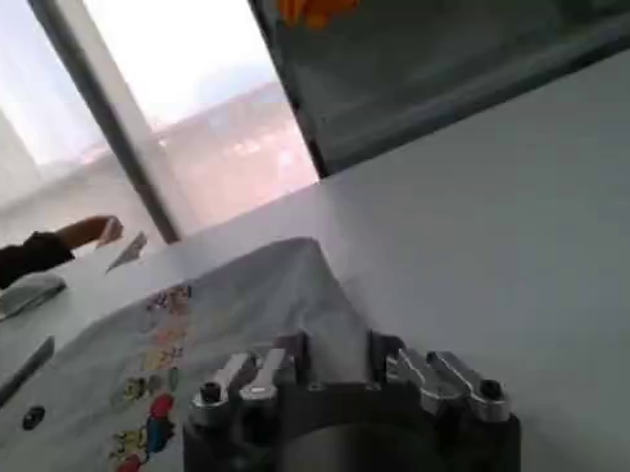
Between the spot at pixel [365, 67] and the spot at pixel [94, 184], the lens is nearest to the spot at pixel [365, 67].
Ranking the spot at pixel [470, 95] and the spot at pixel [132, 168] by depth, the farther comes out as the spot at pixel [132, 168].
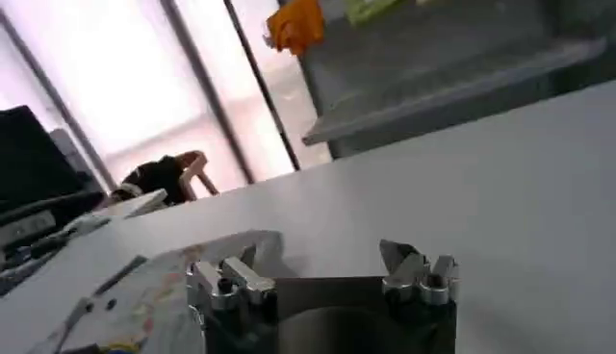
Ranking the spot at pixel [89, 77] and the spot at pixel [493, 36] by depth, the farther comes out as the spot at pixel [89, 77].
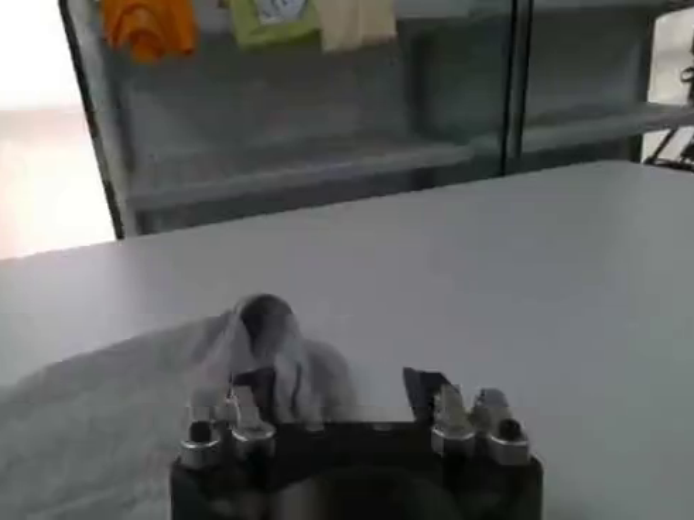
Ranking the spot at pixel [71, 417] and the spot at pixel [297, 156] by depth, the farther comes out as the spot at pixel [297, 156].
